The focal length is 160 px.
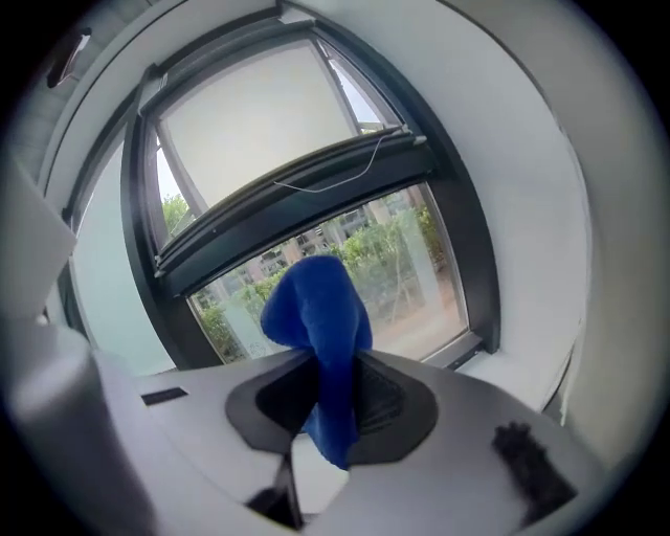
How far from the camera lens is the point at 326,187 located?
32.5 cm

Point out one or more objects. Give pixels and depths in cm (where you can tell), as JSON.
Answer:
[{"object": "glass", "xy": [356, 258]}, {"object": "cloth", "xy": [320, 325], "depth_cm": 9.1}]

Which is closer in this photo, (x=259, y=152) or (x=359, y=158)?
(x=359, y=158)

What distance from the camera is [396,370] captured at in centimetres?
6.6

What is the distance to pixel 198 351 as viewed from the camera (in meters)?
0.369

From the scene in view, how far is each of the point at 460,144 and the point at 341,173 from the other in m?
0.307

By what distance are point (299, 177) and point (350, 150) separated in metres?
0.129

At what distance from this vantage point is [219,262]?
33.1 cm

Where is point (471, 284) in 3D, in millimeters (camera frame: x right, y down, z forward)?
(424, 52, 405)

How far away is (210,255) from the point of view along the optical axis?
0.328 metres

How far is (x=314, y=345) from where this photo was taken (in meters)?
0.088

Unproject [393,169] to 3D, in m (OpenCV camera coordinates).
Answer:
(0.135, -0.235, 0.328)

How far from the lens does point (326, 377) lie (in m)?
0.084

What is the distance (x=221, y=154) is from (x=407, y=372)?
822mm

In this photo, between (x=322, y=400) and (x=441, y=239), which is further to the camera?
(x=441, y=239)

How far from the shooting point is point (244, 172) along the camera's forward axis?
514 mm

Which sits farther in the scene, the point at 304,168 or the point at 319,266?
the point at 304,168

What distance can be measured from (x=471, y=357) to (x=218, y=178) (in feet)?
3.831
